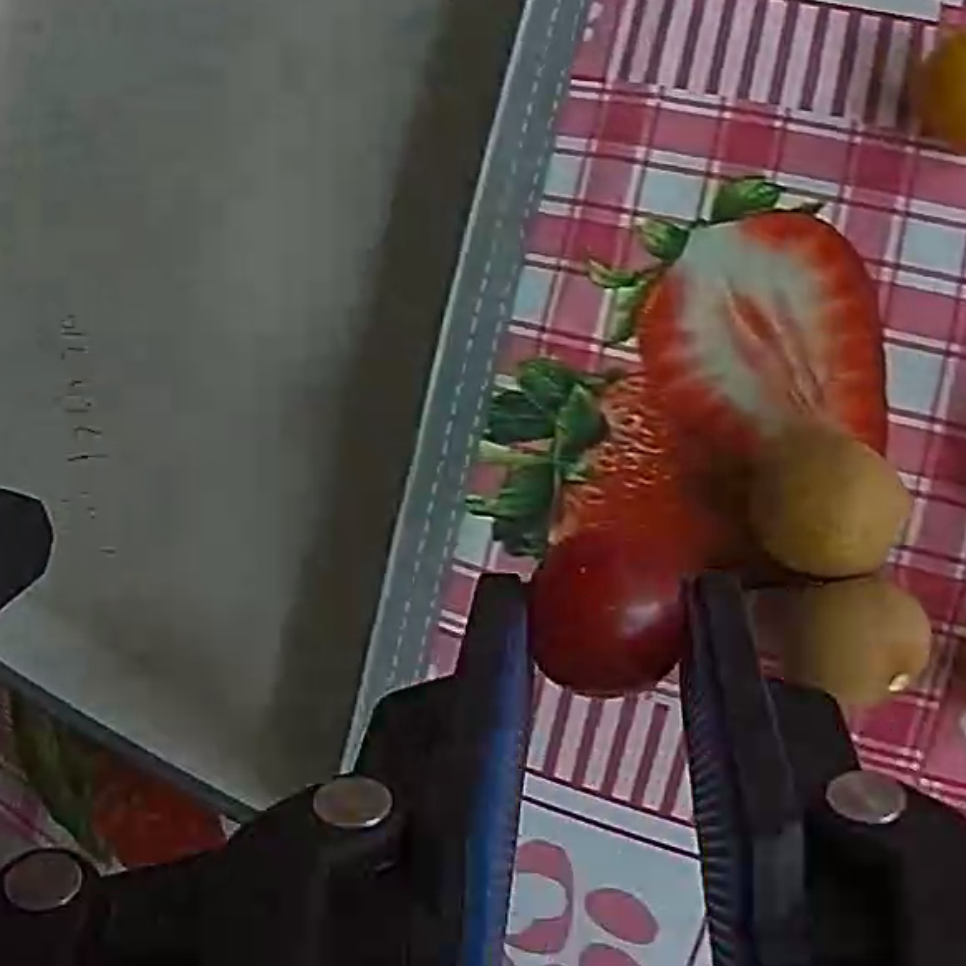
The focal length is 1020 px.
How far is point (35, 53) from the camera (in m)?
0.260
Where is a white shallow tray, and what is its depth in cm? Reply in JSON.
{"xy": [178, 255], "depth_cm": 23.4}
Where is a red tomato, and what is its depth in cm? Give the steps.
Position in the image: (610, 628)
Endpoints: (608, 527), (608, 695)
Size in pixels = 695 − 527 = 168 px
Physical size ≈ 2.0 cm
Distance = focal length × physical size / size in pixels = 1020 × 2.0 / 168 = 12.1 cm
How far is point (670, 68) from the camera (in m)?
0.205
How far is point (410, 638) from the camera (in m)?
0.191
